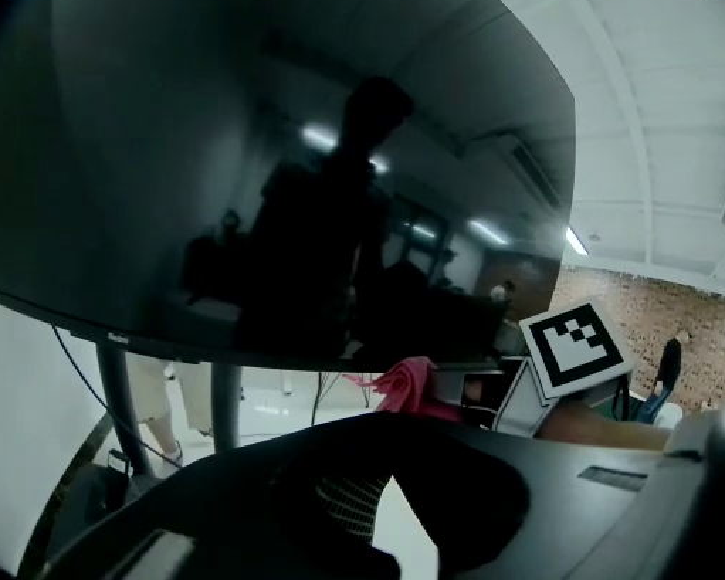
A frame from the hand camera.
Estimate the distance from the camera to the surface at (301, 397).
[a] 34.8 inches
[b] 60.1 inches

[b] 60.1 inches

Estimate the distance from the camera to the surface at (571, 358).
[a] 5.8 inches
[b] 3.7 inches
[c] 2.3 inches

[b] 3.7 inches

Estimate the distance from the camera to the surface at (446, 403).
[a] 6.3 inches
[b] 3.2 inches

[a] 6.3 inches

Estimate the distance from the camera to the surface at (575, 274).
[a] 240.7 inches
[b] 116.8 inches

[b] 116.8 inches

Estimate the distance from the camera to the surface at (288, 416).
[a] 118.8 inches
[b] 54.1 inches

[b] 54.1 inches

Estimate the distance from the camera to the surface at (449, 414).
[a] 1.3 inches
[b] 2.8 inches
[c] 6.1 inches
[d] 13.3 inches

[c] 6.1 inches

